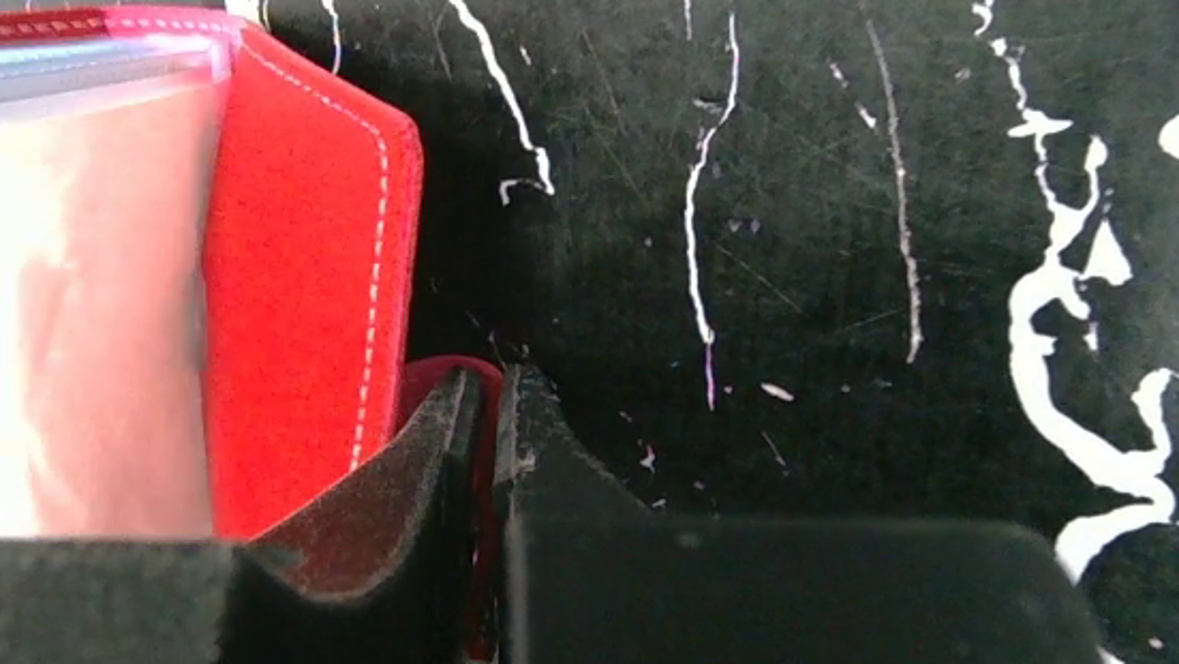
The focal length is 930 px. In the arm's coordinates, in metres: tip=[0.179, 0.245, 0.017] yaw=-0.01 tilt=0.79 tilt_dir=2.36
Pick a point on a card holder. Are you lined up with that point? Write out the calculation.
Card holder: at (319, 161)
Where the gripper would land, going straight down: (510, 374)
Gap right in the image ≈ -0.011 m
Gap up in the image ≈ 0.040 m
Image right, in the arm's axes = (cos(yaw), sin(yaw)) = (cos(-0.01), sin(-0.01)) = (1.000, -0.010)
Image up, in the arm's axes = (-sin(yaw), cos(yaw)) = (0.010, 1.000)
Move = gap right · image right + gap up · image up = -0.011 · (1.000, -0.010) + 0.040 · (0.010, 1.000) = (-0.011, 0.040) m
Goal = tip + move = (0.179, 0.245) + (-0.011, 0.040) = (0.168, 0.285) m
Length of the move = √((-0.011)² + 0.040²) = 0.041 m
Lined up (within 0.02 m)? 0.041 ≥ 0.02, so no
